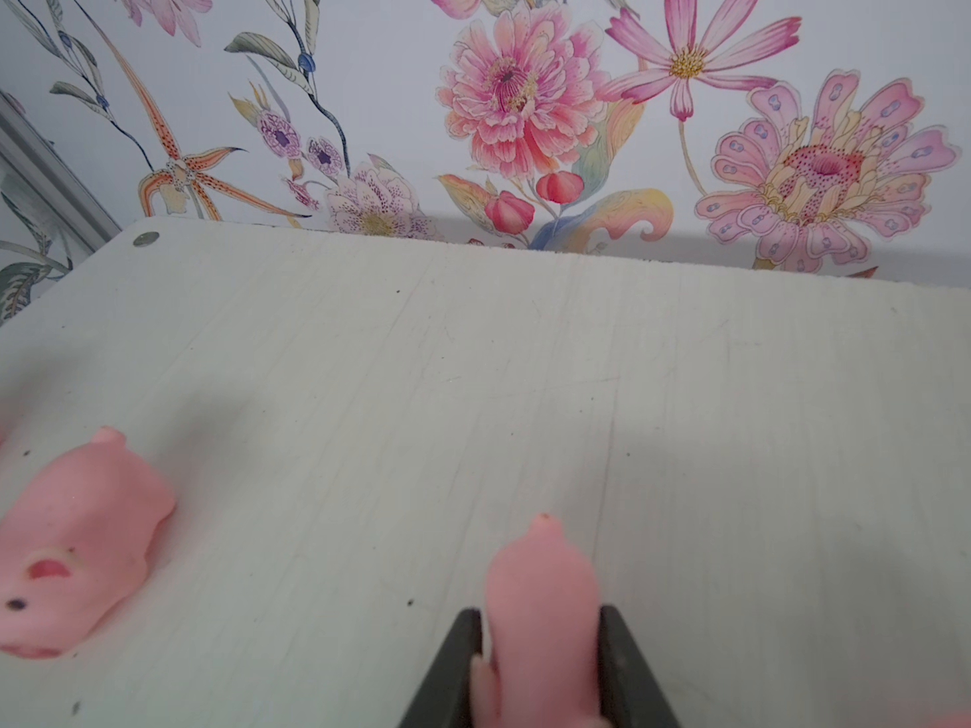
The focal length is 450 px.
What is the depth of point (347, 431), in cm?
14.5
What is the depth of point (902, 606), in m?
0.103
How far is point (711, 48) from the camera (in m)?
0.269
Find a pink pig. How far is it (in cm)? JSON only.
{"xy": [61, 562], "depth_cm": 10.0}
